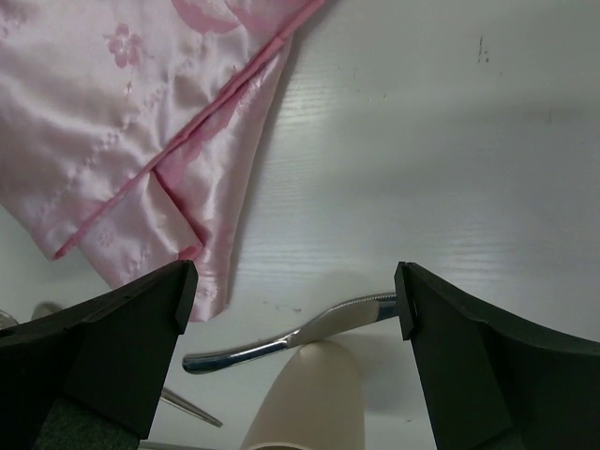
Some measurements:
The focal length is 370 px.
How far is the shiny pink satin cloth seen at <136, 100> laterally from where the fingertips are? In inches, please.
4.3 to the left
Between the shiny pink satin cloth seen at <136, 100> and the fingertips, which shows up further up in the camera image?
the shiny pink satin cloth seen at <136, 100>
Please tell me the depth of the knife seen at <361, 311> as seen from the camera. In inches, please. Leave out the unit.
10.8
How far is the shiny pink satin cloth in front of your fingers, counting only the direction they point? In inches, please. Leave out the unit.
5.3
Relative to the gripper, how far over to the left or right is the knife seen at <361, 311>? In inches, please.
1.8 to the right
